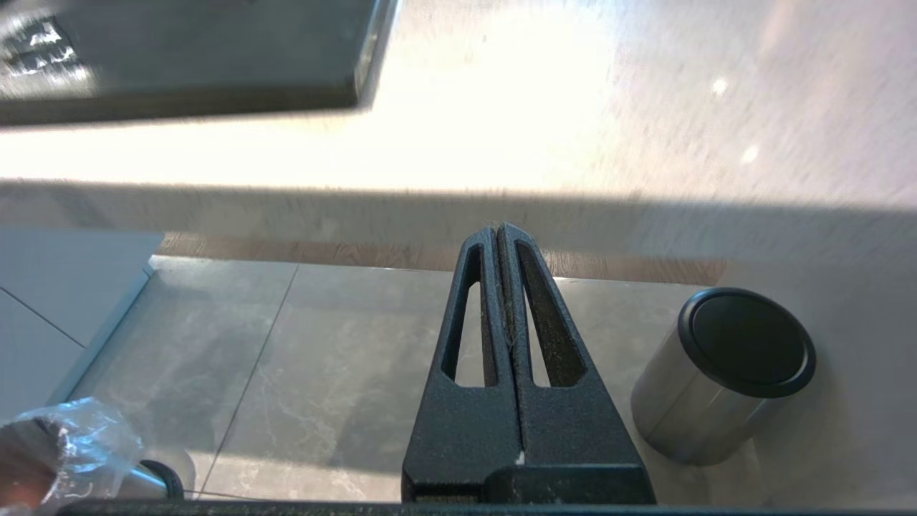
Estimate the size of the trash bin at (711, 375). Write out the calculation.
True size ≈ 35.2 cm
Opposite edges: (644, 439), (783, 308)
Size in pixels = √((783 − 644)² + (439 − 308)²) = 191 px
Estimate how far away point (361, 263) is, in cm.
123.0
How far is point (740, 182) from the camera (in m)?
0.210
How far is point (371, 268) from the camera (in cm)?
121.7
